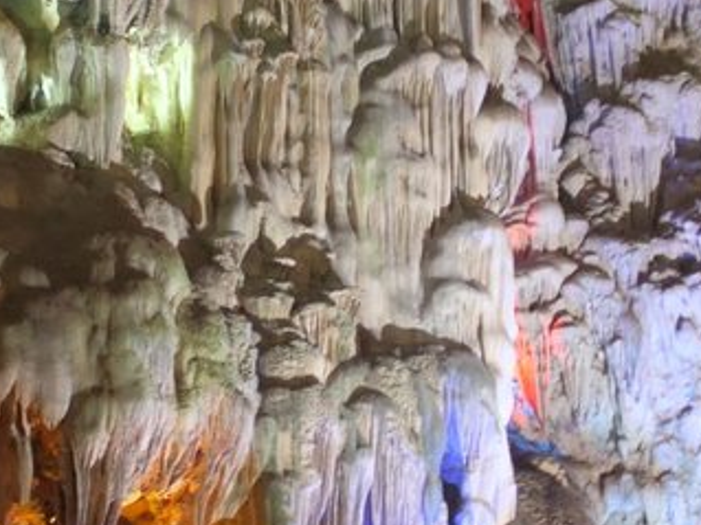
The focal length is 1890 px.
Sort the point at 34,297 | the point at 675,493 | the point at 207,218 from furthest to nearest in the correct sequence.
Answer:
the point at 675,493 > the point at 207,218 > the point at 34,297

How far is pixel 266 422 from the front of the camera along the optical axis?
10.3 meters

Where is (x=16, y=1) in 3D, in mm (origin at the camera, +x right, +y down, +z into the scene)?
(-1824, -1427, 10335)

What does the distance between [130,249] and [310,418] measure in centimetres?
177

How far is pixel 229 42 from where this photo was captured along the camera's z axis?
10.9 m

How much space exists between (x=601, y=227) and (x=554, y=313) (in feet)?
2.48

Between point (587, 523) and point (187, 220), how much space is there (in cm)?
398

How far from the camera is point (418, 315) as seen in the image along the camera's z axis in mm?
11633

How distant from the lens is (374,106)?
1174cm

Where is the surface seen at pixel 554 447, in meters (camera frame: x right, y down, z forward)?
(1.44, 1.30, 13.29)

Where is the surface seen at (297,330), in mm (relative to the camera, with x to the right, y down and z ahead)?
(-299, 387, 10716)

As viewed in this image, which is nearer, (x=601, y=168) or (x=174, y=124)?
(x=174, y=124)

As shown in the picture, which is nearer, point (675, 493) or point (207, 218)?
point (207, 218)

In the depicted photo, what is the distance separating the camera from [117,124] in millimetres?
10114

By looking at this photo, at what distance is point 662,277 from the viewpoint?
13.1 m

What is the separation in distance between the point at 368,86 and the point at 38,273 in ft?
11.4

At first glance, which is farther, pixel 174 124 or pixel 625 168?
pixel 625 168

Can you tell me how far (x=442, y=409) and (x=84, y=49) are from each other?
3.07 meters

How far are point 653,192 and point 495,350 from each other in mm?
2362

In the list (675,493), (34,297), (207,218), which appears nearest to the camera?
(34,297)

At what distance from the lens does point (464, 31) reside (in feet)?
40.4

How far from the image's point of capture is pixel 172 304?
9390 millimetres

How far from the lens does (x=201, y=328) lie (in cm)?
976
